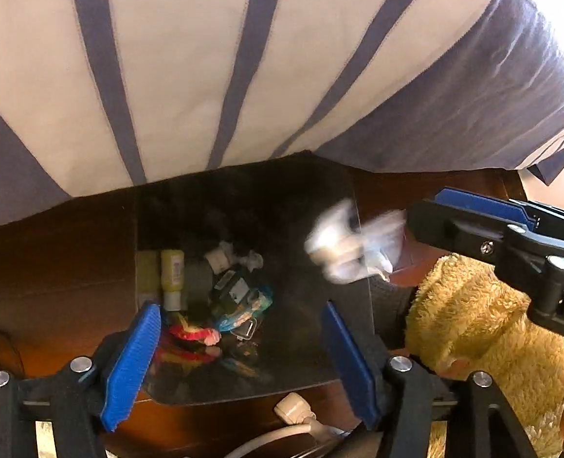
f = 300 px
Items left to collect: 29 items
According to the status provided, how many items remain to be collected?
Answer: There are 29 items left to collect.
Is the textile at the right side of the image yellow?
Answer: Yes, it is yellow.
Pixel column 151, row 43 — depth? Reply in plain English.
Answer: Maybe 7.8 cm.
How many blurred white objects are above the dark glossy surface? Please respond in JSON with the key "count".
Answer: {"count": 1}
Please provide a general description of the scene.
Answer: The view looks down on a dark, glossy panel holding a small cluster of assorted items, with a blurred white object to their right. Striped fabric fills the upper part of the view, and a fluffy yellow textile lies at the right. Black and blue gripper parts appear along the lower and right edges.
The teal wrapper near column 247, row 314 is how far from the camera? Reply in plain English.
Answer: Roughly 40.8 cm.
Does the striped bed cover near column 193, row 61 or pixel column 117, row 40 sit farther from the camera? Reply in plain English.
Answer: Probably the striped bed cover near column 193, row 61.
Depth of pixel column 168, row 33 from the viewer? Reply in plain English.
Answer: 7.7 cm, roughly.
